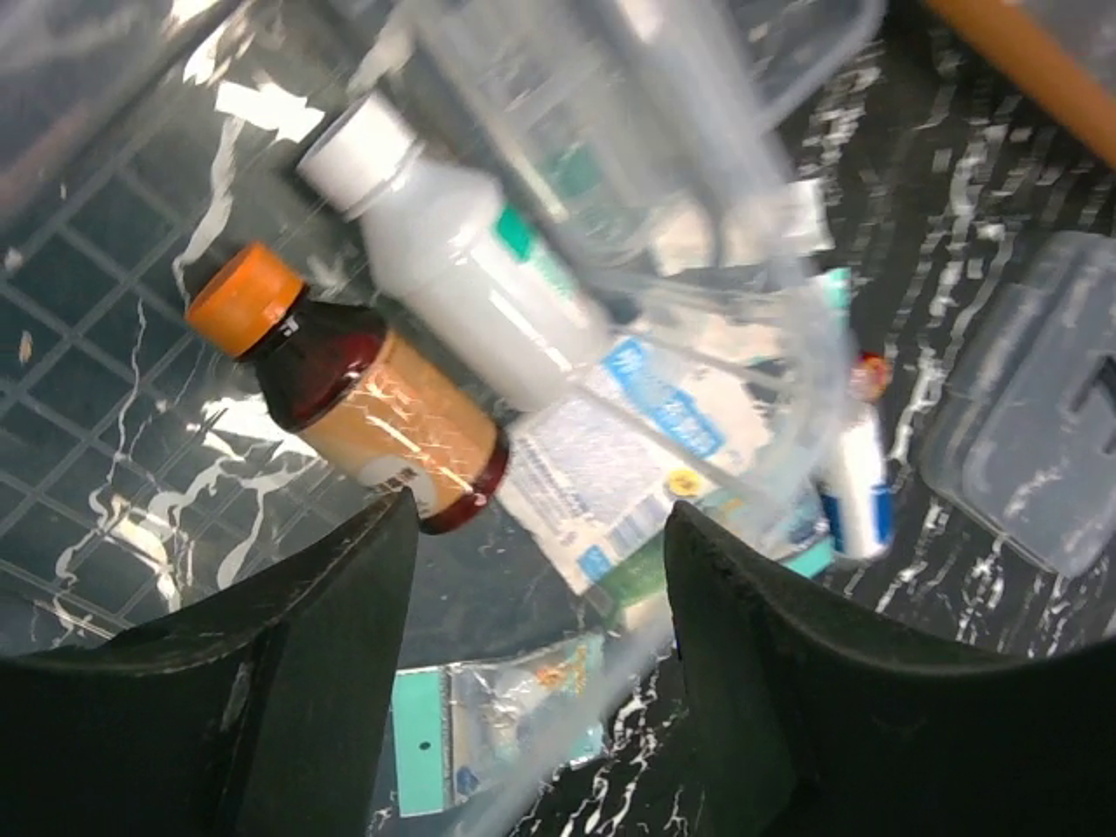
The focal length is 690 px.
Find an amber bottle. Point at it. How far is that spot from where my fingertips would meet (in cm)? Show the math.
Where the fingertips would meet: pixel (536, 510), depth ≈ 14.9 cm
Amber bottle: pixel (358, 396), depth ≈ 18.6 cm
Ahead = object depth - fingertip depth = 18.6 - 14.9 = 3.7 cm
Right of the fingertips ≈ -4.9 cm
Down from the fingertips ≈ -2.6 cm
Total distance = √(ahead² + right² + down²) = √(3.7² + (-4.9)² + (-2.6)²) = 6.7 cm
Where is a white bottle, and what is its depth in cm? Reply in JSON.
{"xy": [459, 262], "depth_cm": 18.9}
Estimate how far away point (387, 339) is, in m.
0.19
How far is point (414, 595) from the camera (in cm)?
26.9
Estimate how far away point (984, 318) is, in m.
0.38
